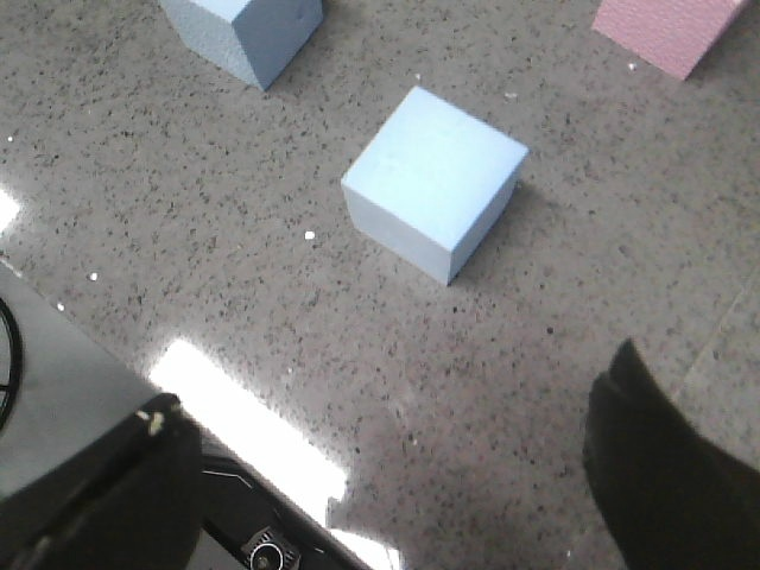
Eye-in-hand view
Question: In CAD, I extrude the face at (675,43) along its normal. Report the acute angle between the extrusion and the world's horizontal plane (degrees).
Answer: 2 deg.

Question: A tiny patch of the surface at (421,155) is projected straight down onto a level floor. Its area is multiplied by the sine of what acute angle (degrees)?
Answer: 89 deg.

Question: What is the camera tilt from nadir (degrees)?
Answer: 16 deg.

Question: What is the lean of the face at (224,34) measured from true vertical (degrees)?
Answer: 1 deg.

